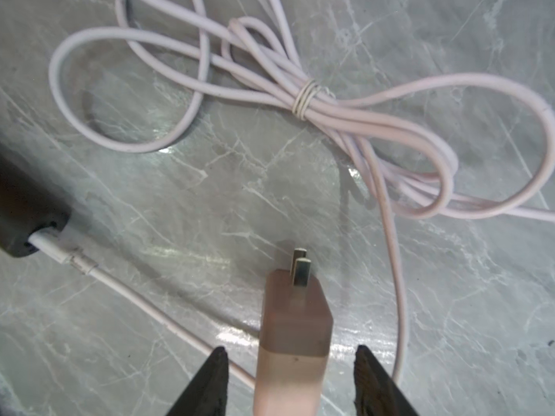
> From the camera's point of view, is the point at <4, 296> or the pink plug adapter at pixel <295, 326> farther away?
The point at <4, 296>.
> What's the distance to the point at <386, 314> from the camera position?
135 mm.
> How far into the scene is the point at <30, 47>, counting from the camera?
124 mm.
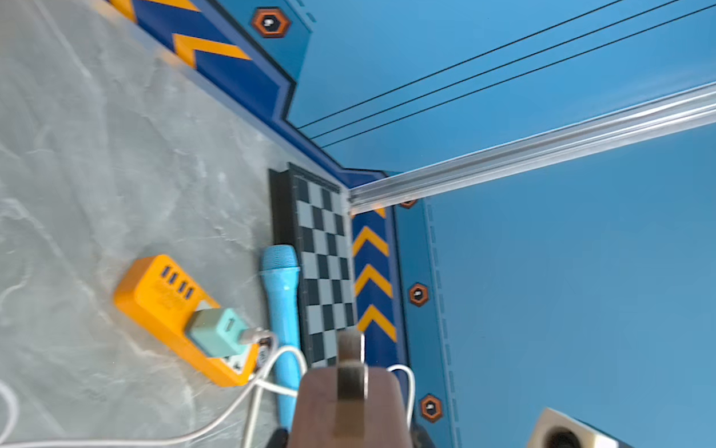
> From the camera's point of view, is the teal plug at pixel <218, 330> or the point at <669, 71> farther away?
The point at <669, 71>.
> What's the distance to the point at <197, 87> from the camera position?
471 mm.
> How far into the scene is the point at <674, 391>, counting from the camera?
569 mm.
